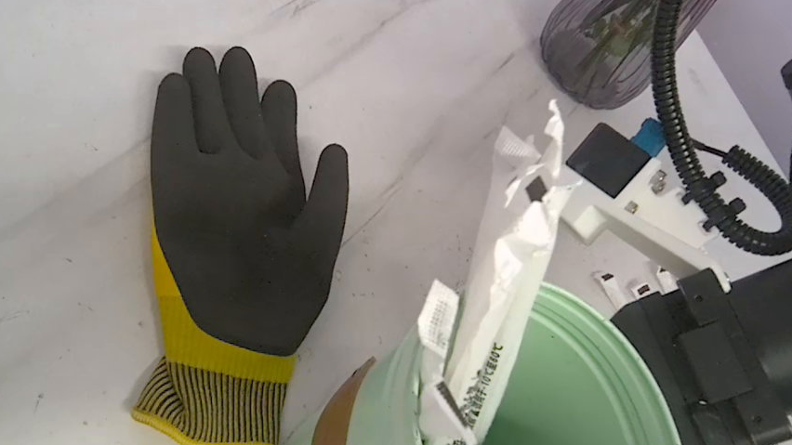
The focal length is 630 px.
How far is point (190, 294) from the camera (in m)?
0.324
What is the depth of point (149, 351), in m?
0.324
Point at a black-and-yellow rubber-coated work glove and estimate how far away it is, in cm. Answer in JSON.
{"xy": [248, 234], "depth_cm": 35.6}
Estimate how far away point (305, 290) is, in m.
0.348
